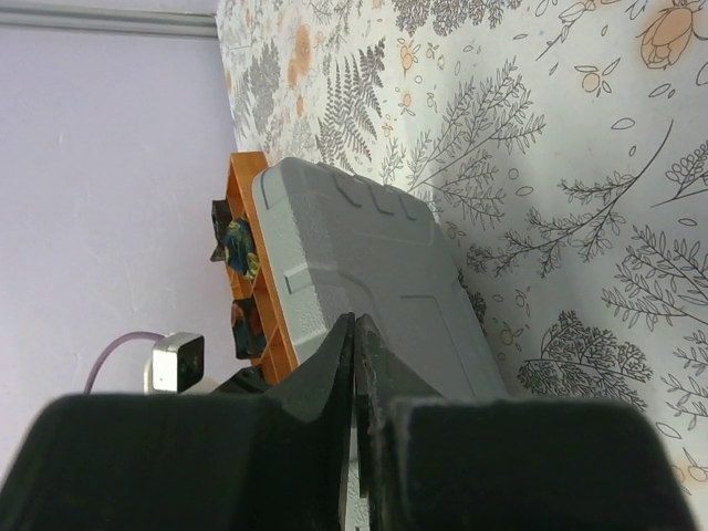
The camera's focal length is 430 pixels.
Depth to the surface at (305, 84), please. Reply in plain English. Looks like 0.444 meters.
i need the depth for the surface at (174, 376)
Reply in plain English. That's 0.338 meters.
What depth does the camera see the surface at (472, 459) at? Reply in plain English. Its depth is about 0.030 meters.
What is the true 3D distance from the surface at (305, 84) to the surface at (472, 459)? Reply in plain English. Looks like 0.465 meters.
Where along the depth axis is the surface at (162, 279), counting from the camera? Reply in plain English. That's 0.768 meters.
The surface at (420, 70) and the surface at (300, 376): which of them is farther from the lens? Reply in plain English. the surface at (420, 70)
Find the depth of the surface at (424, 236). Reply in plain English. Approximately 0.229 meters.
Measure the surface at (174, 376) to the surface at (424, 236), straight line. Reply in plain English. Somewhere around 0.233 meters.
